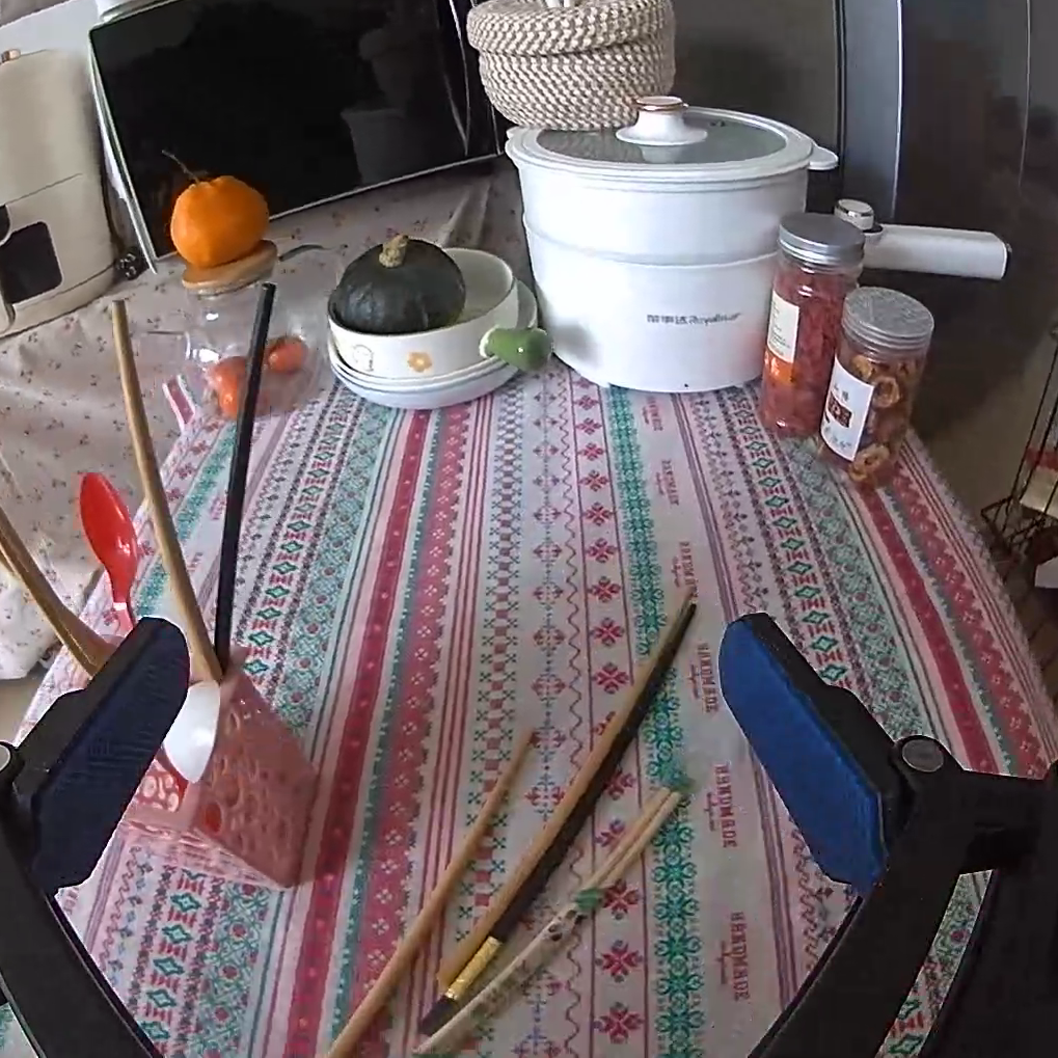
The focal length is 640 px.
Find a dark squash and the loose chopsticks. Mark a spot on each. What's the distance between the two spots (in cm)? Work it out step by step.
Dark squash: at (396, 289), depth ~ 45.0 cm
Loose chopsticks: at (557, 829), depth ~ 23.1 cm
Offset across the image ~ 28.4 cm
Depth offset = 45.0 - 23.1 = 21.9 cm
Straight-line distance = sqrt(offset across the image**2 + depth offset**2) = sqrt(28.4**2 + 21.9**2) = 35.9 cm
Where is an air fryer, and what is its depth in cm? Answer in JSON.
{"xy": [5, 207], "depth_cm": 48.6}
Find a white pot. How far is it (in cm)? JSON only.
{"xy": [649, 269], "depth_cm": 38.4}
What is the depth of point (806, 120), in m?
0.511
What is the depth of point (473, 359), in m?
0.454
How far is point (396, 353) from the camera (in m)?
0.442
